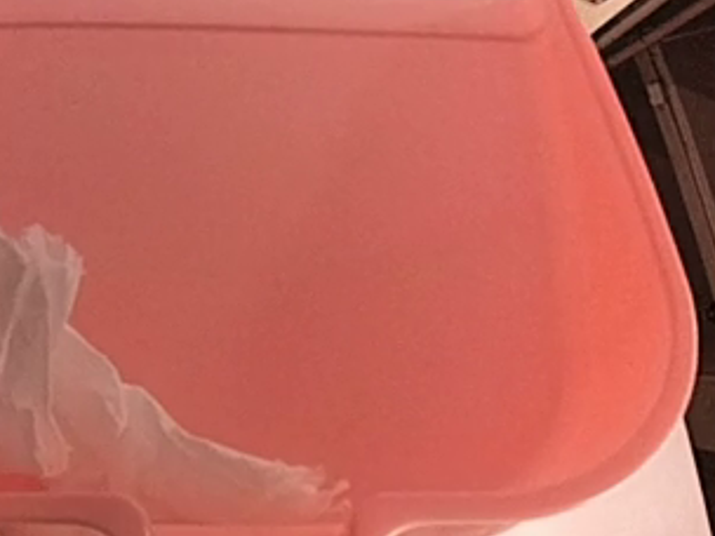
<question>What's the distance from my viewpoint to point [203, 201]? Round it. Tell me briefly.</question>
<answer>Looks like 15 cm.</answer>
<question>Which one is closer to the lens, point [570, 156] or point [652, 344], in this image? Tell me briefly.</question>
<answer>Point [652, 344] is nearer the lens.</answer>
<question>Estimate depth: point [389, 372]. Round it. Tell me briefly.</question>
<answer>14 cm or so.</answer>
